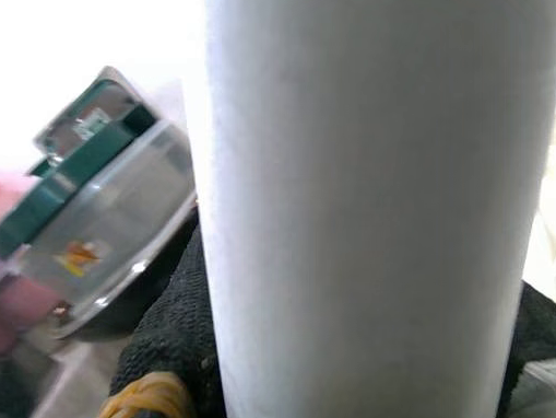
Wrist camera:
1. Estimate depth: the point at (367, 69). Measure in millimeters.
45 mm
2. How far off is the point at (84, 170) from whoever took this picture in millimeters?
694 mm
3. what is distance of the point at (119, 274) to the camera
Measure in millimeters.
729 mm
